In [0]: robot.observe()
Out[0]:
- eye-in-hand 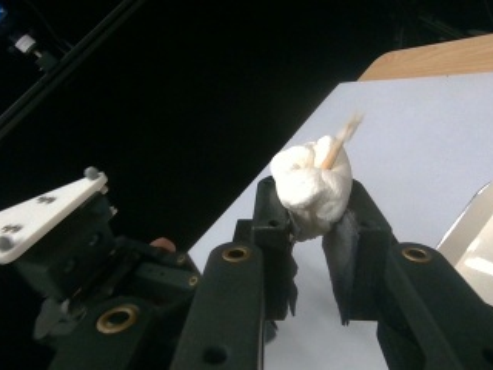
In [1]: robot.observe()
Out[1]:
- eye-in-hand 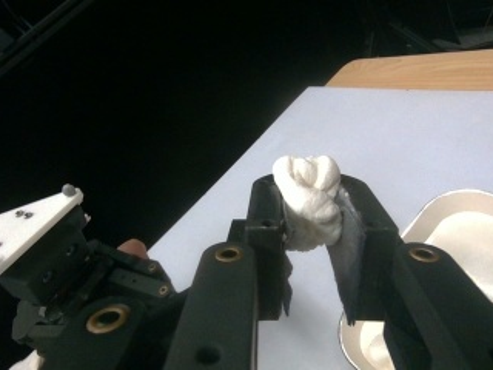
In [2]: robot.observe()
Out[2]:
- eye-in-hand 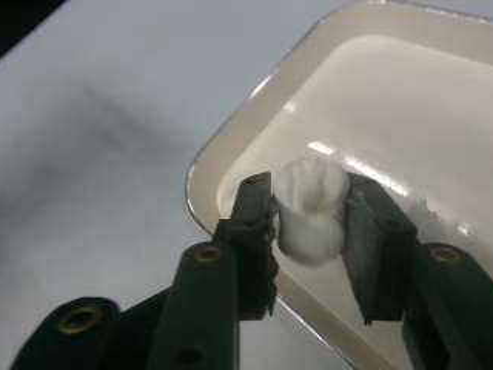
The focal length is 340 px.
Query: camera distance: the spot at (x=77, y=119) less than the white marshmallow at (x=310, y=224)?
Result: no
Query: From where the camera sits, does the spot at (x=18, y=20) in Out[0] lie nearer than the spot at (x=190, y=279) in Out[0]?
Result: no
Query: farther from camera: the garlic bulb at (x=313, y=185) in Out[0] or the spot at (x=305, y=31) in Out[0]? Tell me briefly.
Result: Looks like the spot at (x=305, y=31) in Out[0].
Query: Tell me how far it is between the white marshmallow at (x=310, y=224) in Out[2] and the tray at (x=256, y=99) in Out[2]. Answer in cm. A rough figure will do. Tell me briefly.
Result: Estimated: 10 centimetres.
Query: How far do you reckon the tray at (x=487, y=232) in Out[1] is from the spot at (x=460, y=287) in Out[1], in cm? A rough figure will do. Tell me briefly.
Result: I'd say 21 centimetres.
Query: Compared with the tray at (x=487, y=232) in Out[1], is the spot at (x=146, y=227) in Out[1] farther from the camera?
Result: yes
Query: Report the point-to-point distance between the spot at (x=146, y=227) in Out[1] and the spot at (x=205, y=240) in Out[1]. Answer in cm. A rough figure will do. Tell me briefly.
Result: roughly 73 centimetres
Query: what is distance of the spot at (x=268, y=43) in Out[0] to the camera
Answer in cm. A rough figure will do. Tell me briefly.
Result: The spot at (x=268, y=43) in Out[0] sits about 110 centimetres away.
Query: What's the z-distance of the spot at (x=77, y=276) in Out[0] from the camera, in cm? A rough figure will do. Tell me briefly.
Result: Around 19 centimetres.
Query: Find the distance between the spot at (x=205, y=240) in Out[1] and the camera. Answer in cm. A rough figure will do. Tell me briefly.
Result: The spot at (x=205, y=240) in Out[1] sits about 44 centimetres away.
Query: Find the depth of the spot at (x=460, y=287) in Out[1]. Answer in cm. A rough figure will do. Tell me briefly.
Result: Roughly 6 centimetres.
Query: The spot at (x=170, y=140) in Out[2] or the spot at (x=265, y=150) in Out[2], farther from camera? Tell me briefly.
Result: It's the spot at (x=170, y=140) in Out[2].
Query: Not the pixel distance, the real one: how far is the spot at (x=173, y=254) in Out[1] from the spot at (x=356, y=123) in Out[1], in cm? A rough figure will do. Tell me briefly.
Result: Close to 30 centimetres.
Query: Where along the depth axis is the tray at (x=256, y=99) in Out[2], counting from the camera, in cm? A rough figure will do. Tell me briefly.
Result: Approximately 18 centimetres.
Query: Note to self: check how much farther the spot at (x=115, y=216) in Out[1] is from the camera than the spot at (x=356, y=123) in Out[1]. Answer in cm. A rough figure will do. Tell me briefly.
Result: 66 centimetres behind.
